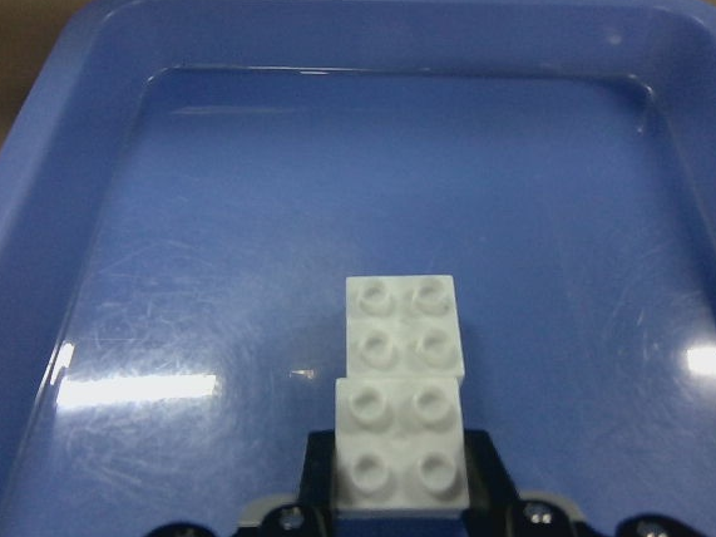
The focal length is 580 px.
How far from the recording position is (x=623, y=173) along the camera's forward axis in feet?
0.732

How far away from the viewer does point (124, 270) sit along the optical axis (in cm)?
19.8

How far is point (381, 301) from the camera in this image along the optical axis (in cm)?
16.6

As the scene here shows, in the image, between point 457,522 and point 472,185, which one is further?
point 472,185

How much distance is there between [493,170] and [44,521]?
7.28 inches

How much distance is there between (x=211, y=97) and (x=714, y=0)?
254mm

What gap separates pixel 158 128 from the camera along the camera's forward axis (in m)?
0.236

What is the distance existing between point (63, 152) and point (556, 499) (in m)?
0.188

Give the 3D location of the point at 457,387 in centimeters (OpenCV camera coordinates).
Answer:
(2.6, 3.1, 15.3)

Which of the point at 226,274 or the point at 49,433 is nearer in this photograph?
the point at 49,433

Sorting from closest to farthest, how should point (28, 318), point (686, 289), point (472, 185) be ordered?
1. point (28, 318)
2. point (686, 289)
3. point (472, 185)

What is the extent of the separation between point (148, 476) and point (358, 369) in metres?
0.065

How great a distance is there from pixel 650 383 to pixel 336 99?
0.159 metres

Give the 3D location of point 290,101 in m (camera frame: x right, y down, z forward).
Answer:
(-0.029, -0.071, 0.245)

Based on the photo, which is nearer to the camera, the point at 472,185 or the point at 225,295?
the point at 225,295

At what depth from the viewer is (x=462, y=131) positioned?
0.236m

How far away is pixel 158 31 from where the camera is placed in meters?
0.244

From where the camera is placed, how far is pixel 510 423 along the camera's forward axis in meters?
0.171

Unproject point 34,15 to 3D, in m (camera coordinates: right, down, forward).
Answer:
(-0.158, -0.124, 0.281)

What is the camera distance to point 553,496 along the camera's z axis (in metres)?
0.156

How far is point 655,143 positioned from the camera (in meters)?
0.232

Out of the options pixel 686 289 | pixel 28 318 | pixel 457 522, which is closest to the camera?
pixel 457 522

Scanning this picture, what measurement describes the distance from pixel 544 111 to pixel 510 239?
0.230 ft
